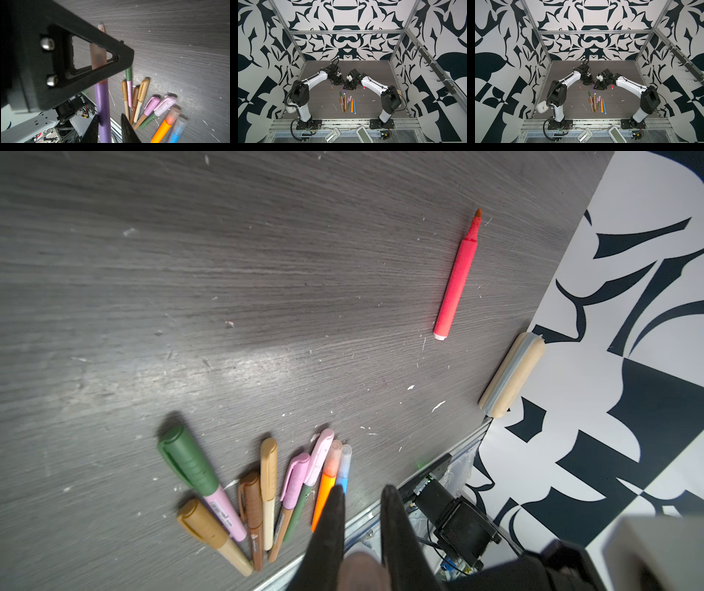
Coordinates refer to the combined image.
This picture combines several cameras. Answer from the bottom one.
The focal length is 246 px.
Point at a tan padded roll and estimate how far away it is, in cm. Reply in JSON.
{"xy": [511, 376], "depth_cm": 48.6}
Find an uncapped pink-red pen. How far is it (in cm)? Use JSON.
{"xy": [455, 284], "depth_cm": 25.1}
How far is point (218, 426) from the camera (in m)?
0.165
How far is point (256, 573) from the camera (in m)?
0.275
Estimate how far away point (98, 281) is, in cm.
10.2
